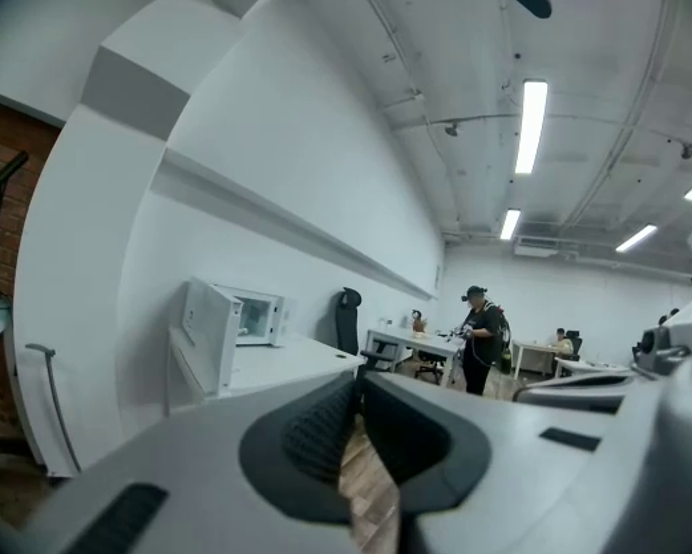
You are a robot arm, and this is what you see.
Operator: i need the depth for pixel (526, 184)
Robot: approximately 220 centimeters
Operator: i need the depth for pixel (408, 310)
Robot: approximately 319 centimeters
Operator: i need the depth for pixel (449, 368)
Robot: approximately 165 centimeters
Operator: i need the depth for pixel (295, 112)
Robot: approximately 97 centimeters
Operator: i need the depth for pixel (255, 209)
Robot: approximately 106 centimeters
